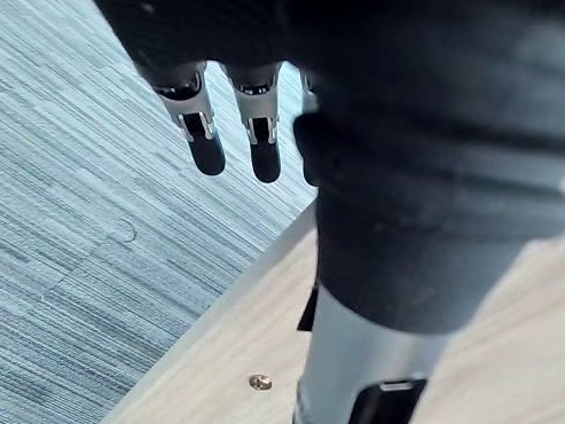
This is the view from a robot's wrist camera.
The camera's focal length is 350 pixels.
| distance the spot at pixel column 91, row 330 to the spot at pixel column 305, row 418 (inches) | 29.8 |
| range to the door panel @ column 548, row 415 (inches) | 6.4 |
| farther target (the spot at pixel column 204, row 151, the spot at pixel column 260, row 379) | spot at pixel column 260, row 379 |
| the spot at pixel column 420, row 50 camera range (inches) | 1.7 |
| the spot at pixel column 562, row 256 z distance from camera (inches) | 5.3 |
| more distant of the spot at pixel column 28, row 406 / the spot at pixel column 91, row 330 | spot at pixel column 91, row 330 |
